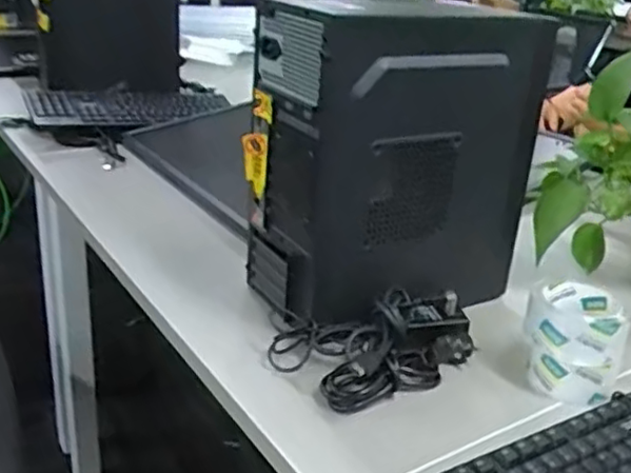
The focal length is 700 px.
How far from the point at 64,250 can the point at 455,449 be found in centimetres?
86.0

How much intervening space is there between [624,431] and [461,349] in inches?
7.03

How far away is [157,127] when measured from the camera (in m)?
1.44

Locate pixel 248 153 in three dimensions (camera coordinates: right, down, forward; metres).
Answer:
(-0.077, -0.095, 0.792)

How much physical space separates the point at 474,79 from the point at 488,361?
0.31 m

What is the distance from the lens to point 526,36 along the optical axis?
754 millimetres

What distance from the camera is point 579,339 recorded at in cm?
68.8

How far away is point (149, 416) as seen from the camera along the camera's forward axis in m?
1.69

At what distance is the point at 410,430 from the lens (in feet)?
2.15

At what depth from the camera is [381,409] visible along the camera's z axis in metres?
0.68

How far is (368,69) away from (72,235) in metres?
0.74

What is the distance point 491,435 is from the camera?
0.66 metres

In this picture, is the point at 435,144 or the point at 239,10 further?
the point at 239,10

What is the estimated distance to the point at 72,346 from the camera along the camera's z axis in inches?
56.06

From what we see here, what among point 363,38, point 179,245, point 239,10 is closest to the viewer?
point 363,38

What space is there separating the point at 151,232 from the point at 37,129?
29.7 cm

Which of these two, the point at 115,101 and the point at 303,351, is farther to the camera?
the point at 115,101

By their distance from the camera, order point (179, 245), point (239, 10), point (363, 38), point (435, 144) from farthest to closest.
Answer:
point (239, 10) > point (179, 245) > point (435, 144) > point (363, 38)

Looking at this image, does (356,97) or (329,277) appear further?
(329,277)

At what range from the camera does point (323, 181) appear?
0.71m

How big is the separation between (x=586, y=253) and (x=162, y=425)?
116.7 cm

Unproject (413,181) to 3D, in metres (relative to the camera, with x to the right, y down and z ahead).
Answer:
(0.104, -0.058, 0.741)

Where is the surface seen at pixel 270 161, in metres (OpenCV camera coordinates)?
(-0.049, -0.081, 0.757)
